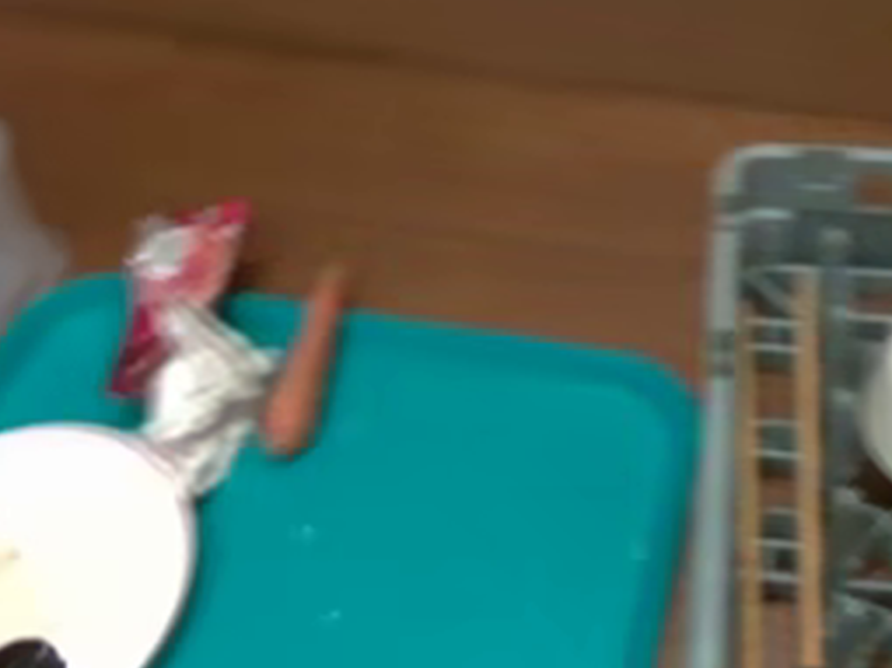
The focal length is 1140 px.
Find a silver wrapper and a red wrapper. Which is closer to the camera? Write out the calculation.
Silver wrapper: pixel (208, 393), depth ≈ 60.0 cm
Red wrapper: pixel (183, 257), depth ≈ 67.1 cm
Comparison: 60.0 < 67.1
Closer: silver wrapper
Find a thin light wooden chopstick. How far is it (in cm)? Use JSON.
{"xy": [806, 288], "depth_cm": 65.1}
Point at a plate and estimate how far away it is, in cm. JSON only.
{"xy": [57, 491], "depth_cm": 59.4}
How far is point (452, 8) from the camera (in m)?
0.806
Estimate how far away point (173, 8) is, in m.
0.874
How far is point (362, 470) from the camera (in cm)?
60.5
